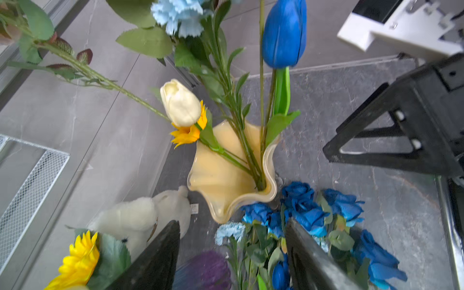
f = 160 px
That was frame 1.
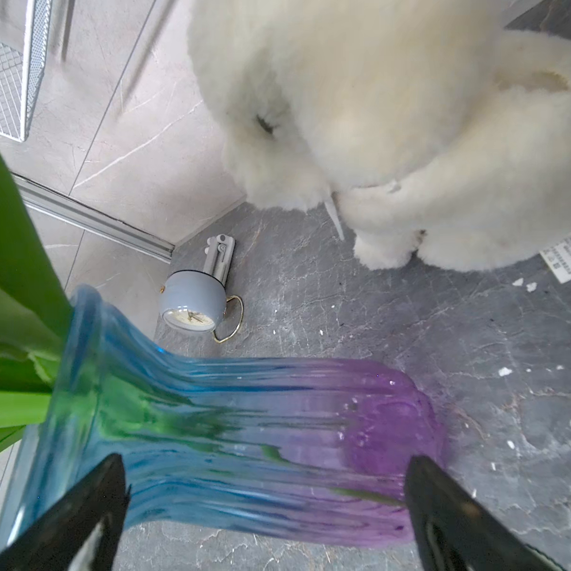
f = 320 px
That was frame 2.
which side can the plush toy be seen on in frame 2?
right
